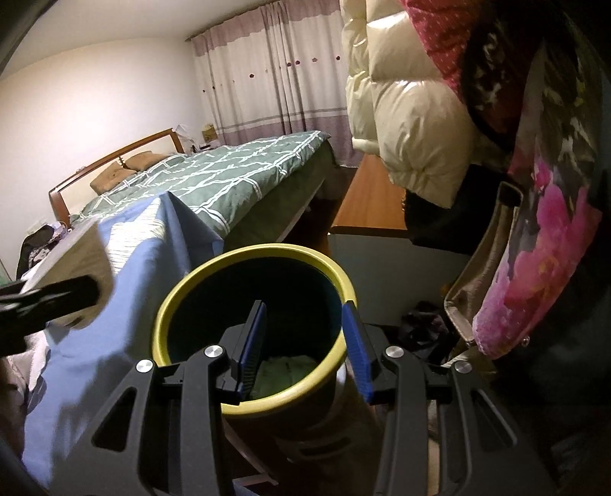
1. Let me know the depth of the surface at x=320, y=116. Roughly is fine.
253 cm
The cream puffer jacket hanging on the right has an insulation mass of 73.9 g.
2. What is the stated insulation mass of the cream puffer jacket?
73.9 g
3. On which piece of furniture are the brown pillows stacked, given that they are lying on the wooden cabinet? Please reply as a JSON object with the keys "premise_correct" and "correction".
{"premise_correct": false, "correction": "The brown pillows are on the bed, near the headboard, not on a wooden cabinet."}
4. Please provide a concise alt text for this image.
A robotic gripper is positioned before an open round container in a bedroom, with a bed behind it and clothes hanging to the right.
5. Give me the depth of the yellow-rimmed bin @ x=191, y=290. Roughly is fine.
29 cm
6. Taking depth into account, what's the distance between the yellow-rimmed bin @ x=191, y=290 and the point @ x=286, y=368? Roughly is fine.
22 cm
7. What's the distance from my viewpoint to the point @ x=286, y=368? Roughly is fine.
38 cm
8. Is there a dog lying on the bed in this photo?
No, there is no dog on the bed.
